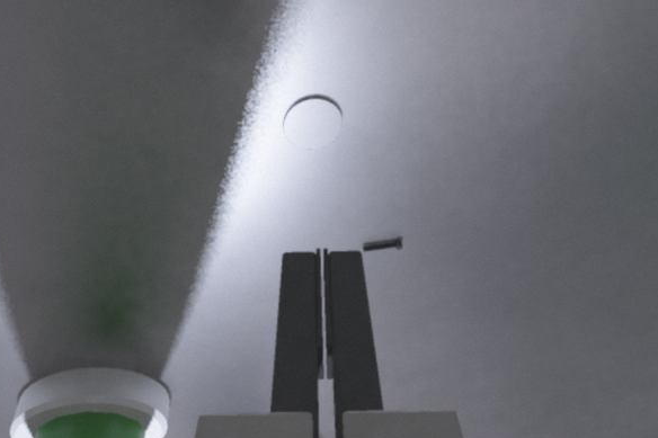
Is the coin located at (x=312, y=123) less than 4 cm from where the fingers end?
nope

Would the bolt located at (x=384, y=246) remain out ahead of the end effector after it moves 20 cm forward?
nope

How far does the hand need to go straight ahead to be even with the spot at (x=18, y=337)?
8.0 cm

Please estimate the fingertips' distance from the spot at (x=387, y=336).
21.2 cm

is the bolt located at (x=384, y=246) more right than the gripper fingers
yep

